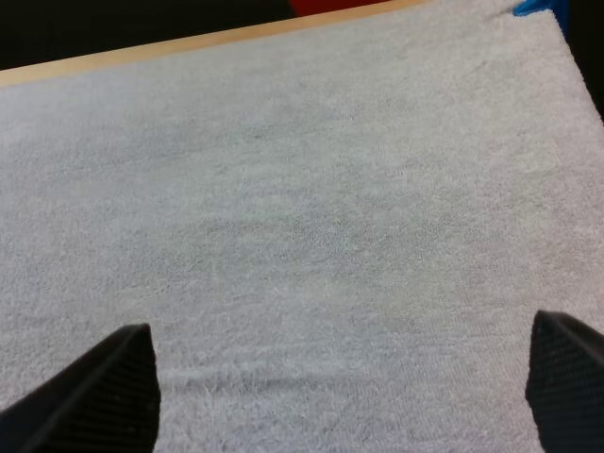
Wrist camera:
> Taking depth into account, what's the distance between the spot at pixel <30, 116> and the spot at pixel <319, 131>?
~37.2 cm
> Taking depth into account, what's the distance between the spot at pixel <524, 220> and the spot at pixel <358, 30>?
~33.4 cm
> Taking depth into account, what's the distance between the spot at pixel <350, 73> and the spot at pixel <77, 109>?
~31.9 cm
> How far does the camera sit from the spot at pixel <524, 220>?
~40.5 cm
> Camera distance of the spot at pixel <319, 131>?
~53.1 cm
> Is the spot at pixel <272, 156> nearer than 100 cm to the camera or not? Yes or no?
Yes
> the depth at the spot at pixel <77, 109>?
~66.6 cm
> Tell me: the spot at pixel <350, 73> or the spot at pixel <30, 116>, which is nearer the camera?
The spot at pixel <350, 73>
